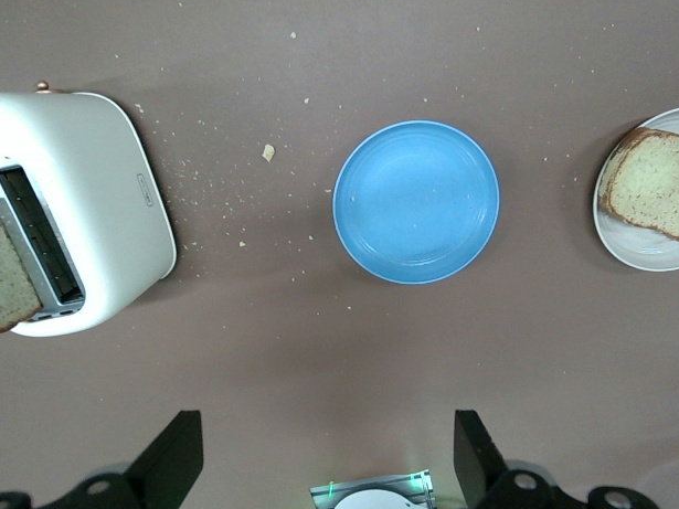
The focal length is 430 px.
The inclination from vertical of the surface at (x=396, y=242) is 88 deg.
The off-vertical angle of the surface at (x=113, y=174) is 0 deg.
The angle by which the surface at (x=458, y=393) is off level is 0 deg.
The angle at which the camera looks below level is 71 deg.
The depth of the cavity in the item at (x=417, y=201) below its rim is 16 mm.
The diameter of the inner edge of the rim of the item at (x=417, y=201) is 187 mm.
